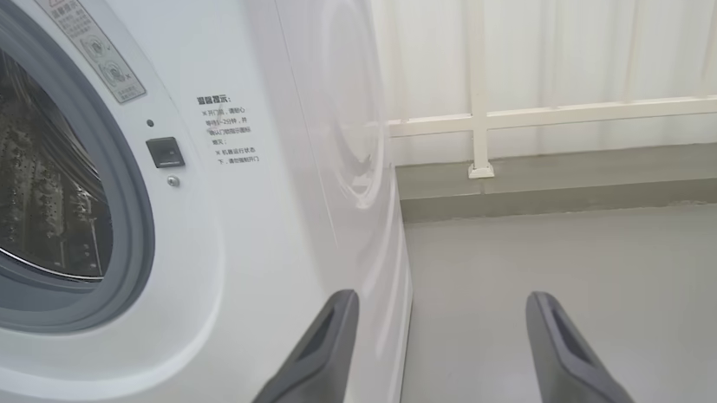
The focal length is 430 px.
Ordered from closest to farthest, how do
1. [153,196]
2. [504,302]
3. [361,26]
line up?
1. [153,196]
2. [361,26]
3. [504,302]

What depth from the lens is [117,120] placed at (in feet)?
1.08

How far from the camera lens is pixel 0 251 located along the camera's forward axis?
0.52 metres

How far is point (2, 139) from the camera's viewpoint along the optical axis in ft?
2.01

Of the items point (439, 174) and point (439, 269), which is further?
point (439, 174)

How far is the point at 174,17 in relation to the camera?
0.890 feet

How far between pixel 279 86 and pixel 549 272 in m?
0.70

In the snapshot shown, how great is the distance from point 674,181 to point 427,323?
0.70m

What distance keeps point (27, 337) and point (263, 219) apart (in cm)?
32.4

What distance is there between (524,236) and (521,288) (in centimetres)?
18.5

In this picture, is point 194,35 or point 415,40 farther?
point 415,40

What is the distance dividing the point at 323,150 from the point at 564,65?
87.8 cm

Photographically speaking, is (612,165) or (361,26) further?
(612,165)

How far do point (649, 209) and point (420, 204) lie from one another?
21.97 inches

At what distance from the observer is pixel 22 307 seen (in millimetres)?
454

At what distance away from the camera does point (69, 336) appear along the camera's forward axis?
17.85 inches

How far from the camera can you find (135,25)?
10.95 inches

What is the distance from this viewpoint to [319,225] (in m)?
0.34

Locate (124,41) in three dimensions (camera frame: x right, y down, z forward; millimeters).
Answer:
(-146, -101, 301)

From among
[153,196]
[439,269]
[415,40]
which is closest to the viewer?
[153,196]

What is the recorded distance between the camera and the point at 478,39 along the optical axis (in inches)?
38.39

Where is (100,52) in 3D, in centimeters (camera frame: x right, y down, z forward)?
(-16.5, -9.6, 30.9)

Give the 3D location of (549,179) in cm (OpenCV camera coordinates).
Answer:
(48.6, -5.7, 104.1)
